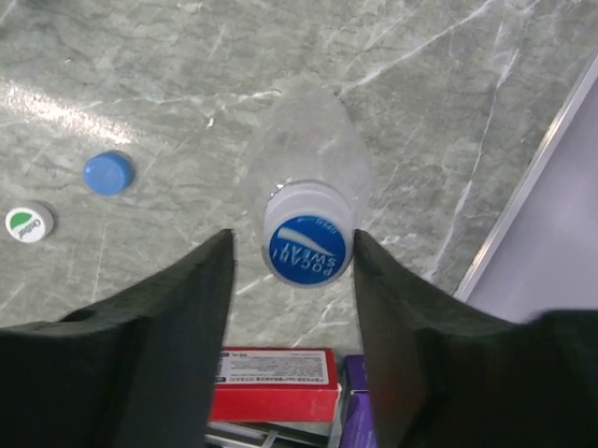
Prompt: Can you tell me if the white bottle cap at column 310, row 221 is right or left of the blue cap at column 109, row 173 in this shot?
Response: right

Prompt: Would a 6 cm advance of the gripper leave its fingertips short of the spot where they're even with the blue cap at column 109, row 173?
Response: yes

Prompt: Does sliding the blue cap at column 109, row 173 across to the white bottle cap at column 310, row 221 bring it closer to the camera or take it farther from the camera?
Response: closer

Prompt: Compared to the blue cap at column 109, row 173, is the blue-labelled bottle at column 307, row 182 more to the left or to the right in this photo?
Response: right

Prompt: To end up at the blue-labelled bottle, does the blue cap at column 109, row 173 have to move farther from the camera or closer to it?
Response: closer

